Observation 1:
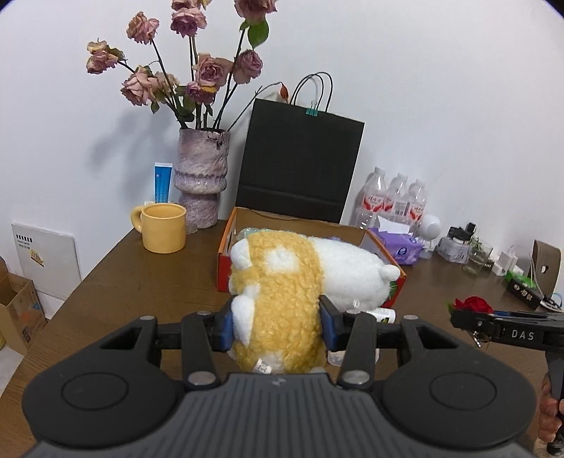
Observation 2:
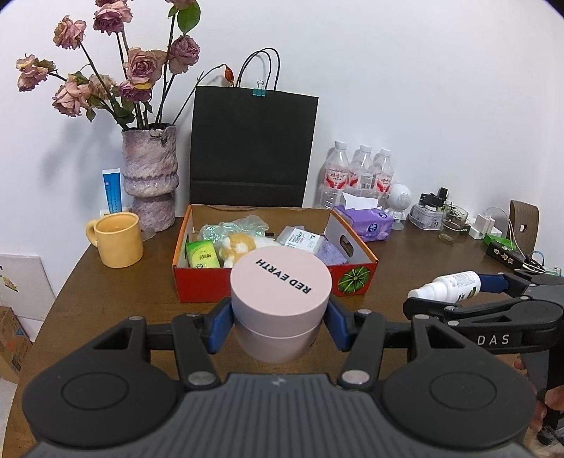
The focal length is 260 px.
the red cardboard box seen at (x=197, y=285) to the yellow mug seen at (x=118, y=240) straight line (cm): 18.7
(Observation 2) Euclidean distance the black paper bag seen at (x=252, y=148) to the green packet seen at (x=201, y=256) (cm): 24.2
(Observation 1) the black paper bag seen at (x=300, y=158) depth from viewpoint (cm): 57.1
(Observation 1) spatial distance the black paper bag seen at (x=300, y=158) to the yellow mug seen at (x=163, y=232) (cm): 33.2
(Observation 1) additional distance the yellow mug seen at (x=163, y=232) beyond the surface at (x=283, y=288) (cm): 34.6
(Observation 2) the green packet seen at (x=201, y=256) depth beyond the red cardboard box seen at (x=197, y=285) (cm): 7.8
